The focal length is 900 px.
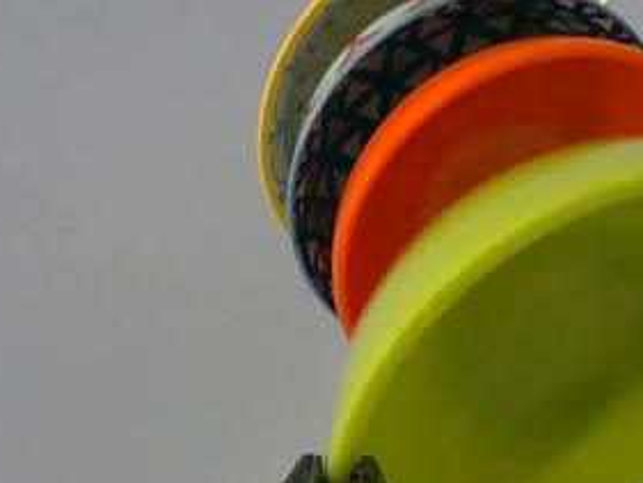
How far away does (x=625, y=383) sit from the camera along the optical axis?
0.609 feet

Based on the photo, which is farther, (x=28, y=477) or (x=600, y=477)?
(x=28, y=477)

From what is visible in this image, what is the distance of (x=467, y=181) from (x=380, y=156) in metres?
0.034

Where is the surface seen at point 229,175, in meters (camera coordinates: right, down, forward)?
(-0.044, -0.032, 0.455)

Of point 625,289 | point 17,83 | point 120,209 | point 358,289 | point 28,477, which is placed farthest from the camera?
point 28,477

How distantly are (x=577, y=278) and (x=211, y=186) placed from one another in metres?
0.300

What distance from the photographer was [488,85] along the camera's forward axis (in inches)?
8.52

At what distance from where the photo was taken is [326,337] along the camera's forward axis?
0.509 m

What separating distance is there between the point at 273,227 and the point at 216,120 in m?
0.064

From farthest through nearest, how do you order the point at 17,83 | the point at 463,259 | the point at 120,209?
the point at 120,209 → the point at 17,83 → the point at 463,259

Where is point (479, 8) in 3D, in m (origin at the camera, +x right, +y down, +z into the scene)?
(0.041, -0.059, 0.236)

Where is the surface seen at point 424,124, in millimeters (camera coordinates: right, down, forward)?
(25, -27, 218)

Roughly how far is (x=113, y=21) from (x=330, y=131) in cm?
20.1

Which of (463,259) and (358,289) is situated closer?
(463,259)

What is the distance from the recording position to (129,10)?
1.350 feet

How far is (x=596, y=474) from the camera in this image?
188 millimetres

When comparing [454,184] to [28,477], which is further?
[28,477]

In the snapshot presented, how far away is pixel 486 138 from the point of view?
0.763 ft

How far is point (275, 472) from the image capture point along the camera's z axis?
55.0 cm

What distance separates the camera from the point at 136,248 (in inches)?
18.23

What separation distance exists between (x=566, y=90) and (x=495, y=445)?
0.297ft

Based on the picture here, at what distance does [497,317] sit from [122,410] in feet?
1.214

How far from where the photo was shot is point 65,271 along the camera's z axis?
0.461m
